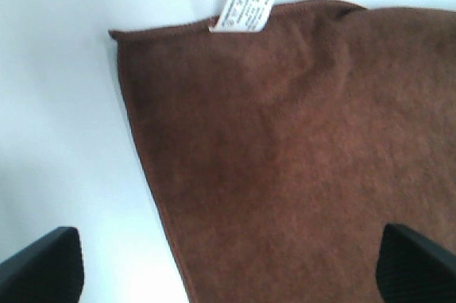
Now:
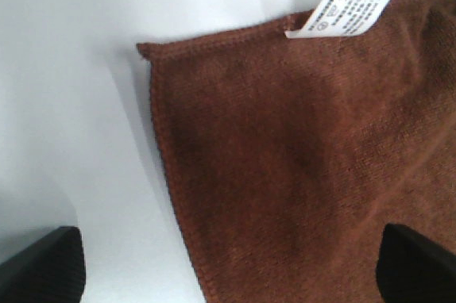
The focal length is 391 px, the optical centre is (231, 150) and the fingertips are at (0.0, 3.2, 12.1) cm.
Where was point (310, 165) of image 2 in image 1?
[231, 120]
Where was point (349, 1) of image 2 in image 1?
[244, 6]
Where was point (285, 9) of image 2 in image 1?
[209, 14]
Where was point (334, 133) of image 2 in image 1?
[248, 98]
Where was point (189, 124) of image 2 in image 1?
[144, 86]
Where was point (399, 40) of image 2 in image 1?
[291, 36]
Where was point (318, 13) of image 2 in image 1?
[225, 13]
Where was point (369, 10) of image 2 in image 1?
[260, 13]
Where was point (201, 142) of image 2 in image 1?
[152, 98]
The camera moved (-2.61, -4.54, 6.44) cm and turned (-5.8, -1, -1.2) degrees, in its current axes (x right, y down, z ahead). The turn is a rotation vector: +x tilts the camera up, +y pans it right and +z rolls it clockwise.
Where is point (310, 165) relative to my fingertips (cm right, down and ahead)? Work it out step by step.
Match in image 1: (231, 120)
Lens distortion: small
Without the rotation = (231, 120) rotated by (5.8, 1, 1.2) degrees = (239, 80)
Parallax in y = 80 − 165 = -85 px
Pixels from centre = 80 − 150 = -70 px
Depth = (focal length × move down − pixels from centre × move ahead) / parallax = (391 × (-4.54) − (-70) × 6.44) / (-85) = (-1775.14 − (-450.8)) / (-85) = -1324.34 / (-85) = 15.6 cm
Right of the camera = (x − centre x) × depth / focal length = (310 − 231) × 15.6 / 391 = 3.2 cm
Down from the camera = (y − centre y) × depth / focal length = (165 − 150) × 15.6 / 391 = 0.6 cm
Offset = (right, down, depth) − fingertips = (3.2, 0.6, 15.6) − (0.0, 3.2, 12.1) = (3.2, -2.6, 3.5) cm
Between the fingers? no
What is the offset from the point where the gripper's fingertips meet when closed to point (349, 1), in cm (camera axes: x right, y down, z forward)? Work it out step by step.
Match in image 1: (244, 6)
Lens distortion: small
Without the rotation = (244, 6) rotated by (5.8, 1, 1.2) degrees = (255, -41)
Parallax in x = 255 − 349 = -94 px
Pixels from centre = 255 − 231 = 24 px
Depth = (focal length × move right − pixels from centre × move ahead) / parallax = (391 × (-2.61) − 24 × 6.44) / (-94) = (-1020.51 − 154.56) / (-94) = -1175.07 / (-94) = 12.5 cm
Right of the camera = (x − centre x) × depth / focal length = (349 − 231) × 12.5 / 391 = 3.8 cm
Down from the camera = (y − centre y) × depth / focal length = (1 − 150) × 12.5 / 391 = -4.8 cm
Offset = (right, down, depth) − fingertips = (3.8, -4.8, 12.5) − (0.0, 3.2, 12.1) = (3.8, -8.0, 0.4) cm
Between the fingers? no
